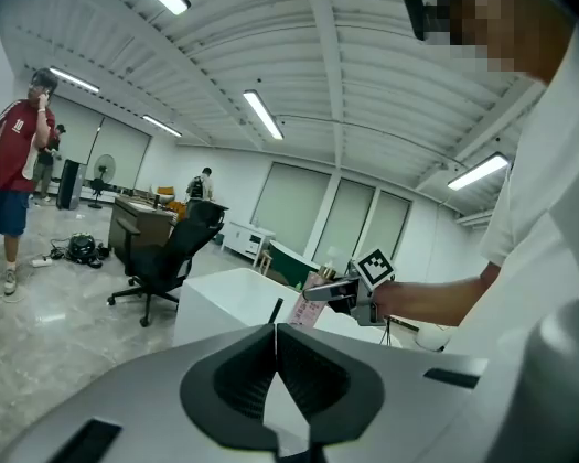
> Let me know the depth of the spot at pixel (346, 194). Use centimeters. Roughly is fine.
Roughly 363 centimeters.
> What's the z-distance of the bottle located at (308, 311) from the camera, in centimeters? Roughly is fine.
The camera is 35 centimeters from the bottle located at (308, 311).
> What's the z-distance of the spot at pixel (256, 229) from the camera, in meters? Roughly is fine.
It's 3.54 meters away.
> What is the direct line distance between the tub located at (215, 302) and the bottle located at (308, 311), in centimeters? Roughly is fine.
They're about 64 centimeters apart.
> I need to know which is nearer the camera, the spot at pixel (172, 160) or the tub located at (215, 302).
The tub located at (215, 302) is nearer.
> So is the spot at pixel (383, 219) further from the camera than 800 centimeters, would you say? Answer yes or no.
No
